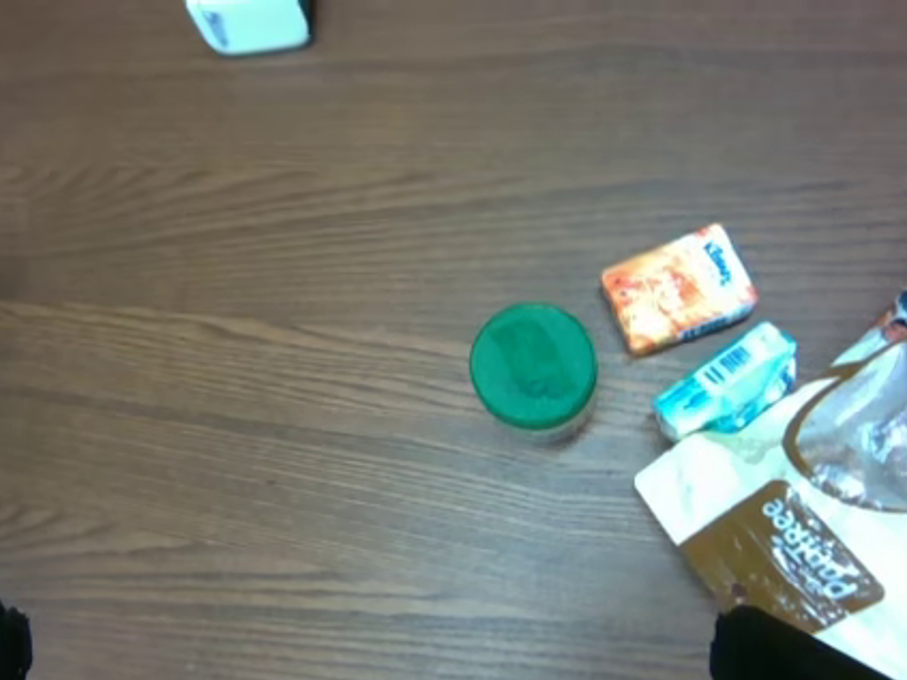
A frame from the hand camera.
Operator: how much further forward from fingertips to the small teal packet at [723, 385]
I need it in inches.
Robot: 10.3 inches.
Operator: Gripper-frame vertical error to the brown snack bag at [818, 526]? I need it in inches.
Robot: Down 5.1 inches.
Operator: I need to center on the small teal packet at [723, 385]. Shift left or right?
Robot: Right.
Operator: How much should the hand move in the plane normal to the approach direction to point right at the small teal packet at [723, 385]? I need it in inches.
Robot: Right 7.0 inches / down 3.2 inches.
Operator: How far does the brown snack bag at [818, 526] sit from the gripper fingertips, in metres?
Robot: 0.321 metres.
